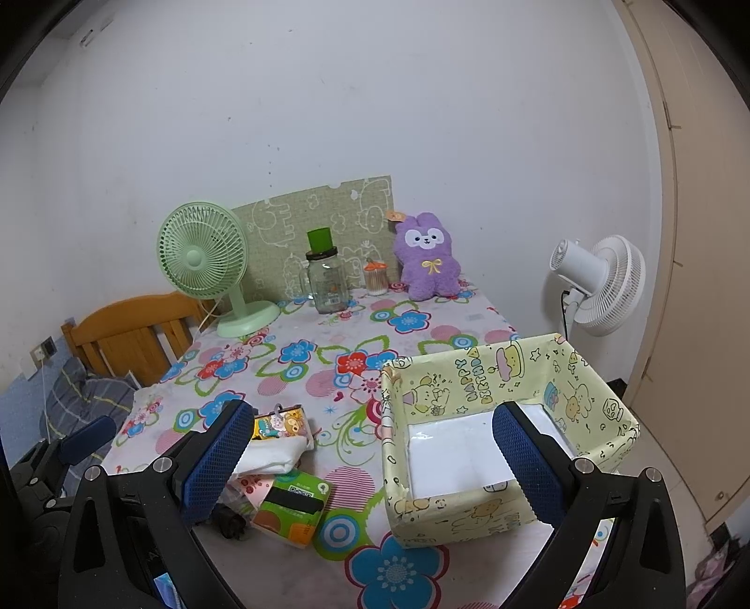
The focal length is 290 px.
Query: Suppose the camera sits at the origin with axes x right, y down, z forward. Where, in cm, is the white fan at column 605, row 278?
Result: (59.4, -11.0, 55.5)
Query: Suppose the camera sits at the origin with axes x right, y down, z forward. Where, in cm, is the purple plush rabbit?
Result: (11.3, -17.8, 62.7)
